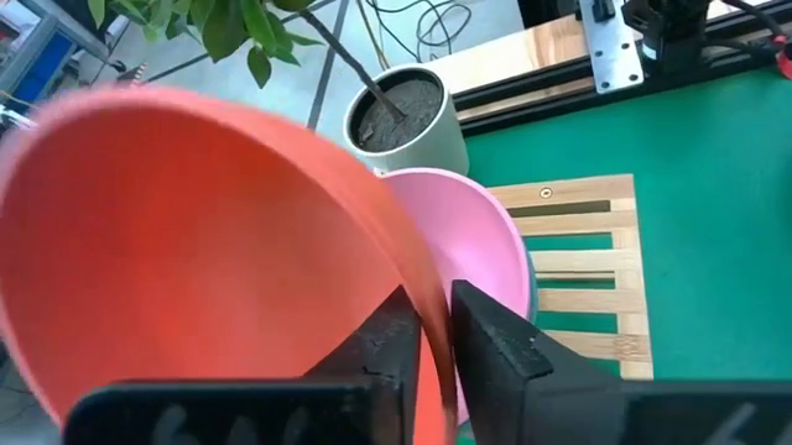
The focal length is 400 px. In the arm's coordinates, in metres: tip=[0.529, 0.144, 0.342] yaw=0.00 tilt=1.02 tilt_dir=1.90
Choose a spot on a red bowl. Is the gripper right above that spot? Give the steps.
Red bowl: at (186, 247)
Going straight down, the gripper lands at: (436, 296)
Gap right in the image ≈ -0.096 m
Gap up in the image ≈ 0.033 m
Image right, in the arm's axes = (cos(yaw), sin(yaw)) = (cos(0.00), sin(0.00)) = (1.000, 0.000)
Image up, in the arm's axes = (-sin(yaw), cos(yaw)) = (0.000, 1.000)
Move = gap right * image right + gap up * image up = -0.096 * (1.000, 0.000) + 0.033 * (0.000, 1.000) = (-0.096, 0.033) m
Target = tip + move = (0.529, 0.144) + (-0.096, 0.033) = (0.433, 0.177) m
Distance to move = sqrt((-0.096)^2 + 0.033^2) = 0.102 m
Lined up (within 0.02 m)? 0.102 >= 0.02, so no
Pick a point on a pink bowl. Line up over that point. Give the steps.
Pink bowl: at (477, 241)
Going straight down, the gripper lands at: (436, 296)
Gap right in the image ≈ -0.020 m (as if seen from straight overhead; perspective puts the point's pixel right of the landing spot)
Gap up in the image ≈ 0.087 m
Image right, in the arm's axes = (cos(yaw), sin(yaw)) = (cos(0.00), sin(0.00)) = (1.000, 0.000)
Image up, in the arm's axes = (-sin(yaw), cos(yaw)) = (0.000, 1.000)
Move = gap right * image right + gap up * image up = -0.020 * (1.000, 0.000) + 0.087 * (0.000, 1.000) = (-0.020, 0.087) m
Target = tip + move = (0.529, 0.144) + (-0.020, 0.087) = (0.509, 0.231) m
Distance to move = sqrt((-0.020)^2 + 0.087^2) = 0.089 m
Already lined up (within 0.02 m)? 0.089 >= 0.02, so no
